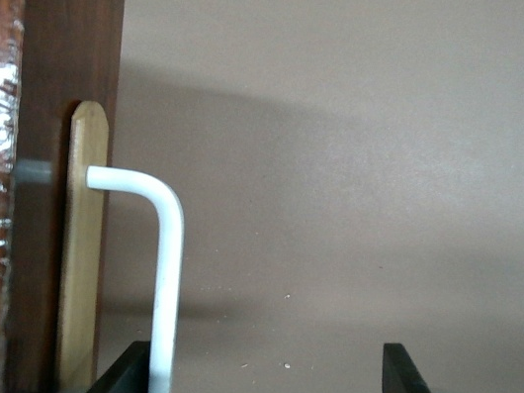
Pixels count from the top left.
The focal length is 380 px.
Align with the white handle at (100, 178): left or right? Left.
